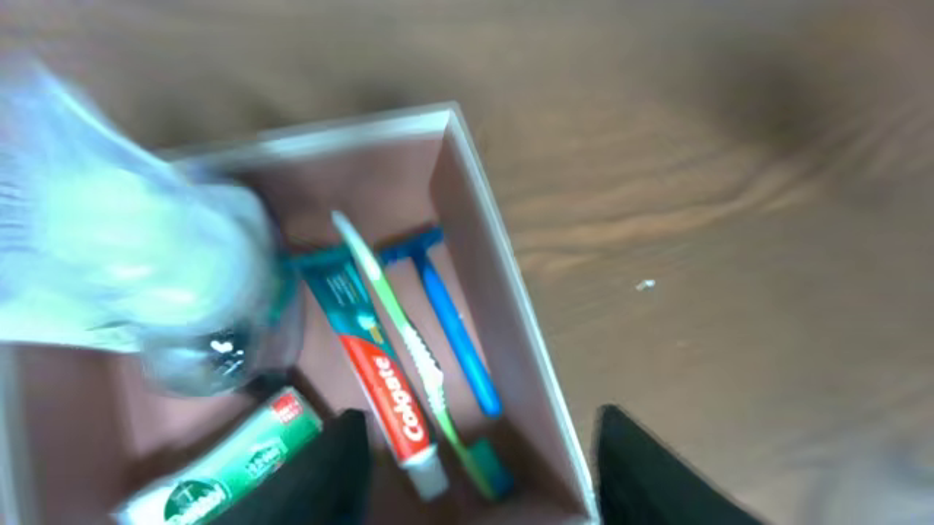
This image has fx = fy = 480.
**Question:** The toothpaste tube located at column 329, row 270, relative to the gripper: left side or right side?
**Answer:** left

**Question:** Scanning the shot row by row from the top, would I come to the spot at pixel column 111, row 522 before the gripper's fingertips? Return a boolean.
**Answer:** false

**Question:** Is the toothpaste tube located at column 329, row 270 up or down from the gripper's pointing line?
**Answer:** down

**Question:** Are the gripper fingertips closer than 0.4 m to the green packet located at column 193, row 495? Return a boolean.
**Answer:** true

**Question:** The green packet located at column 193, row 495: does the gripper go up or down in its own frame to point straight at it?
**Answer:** down

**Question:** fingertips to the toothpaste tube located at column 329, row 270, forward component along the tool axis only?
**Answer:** roughly 0.160 m

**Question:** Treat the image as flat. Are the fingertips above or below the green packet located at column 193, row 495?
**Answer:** above

